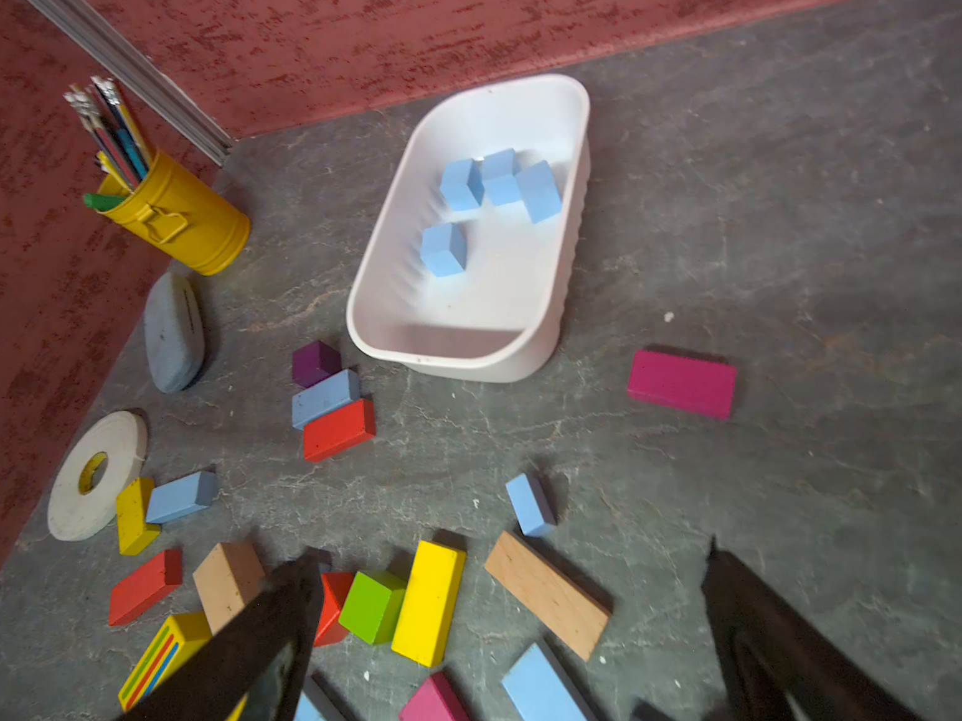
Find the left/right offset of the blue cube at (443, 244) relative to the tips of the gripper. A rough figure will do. Estimate: 2 in left.
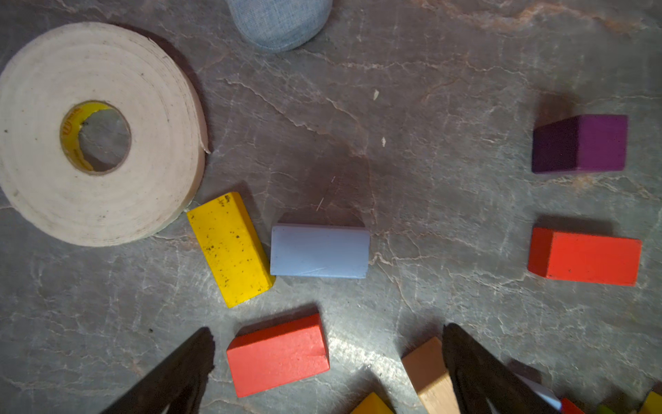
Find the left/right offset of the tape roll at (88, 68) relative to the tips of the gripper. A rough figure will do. Estimate: 6 in left.
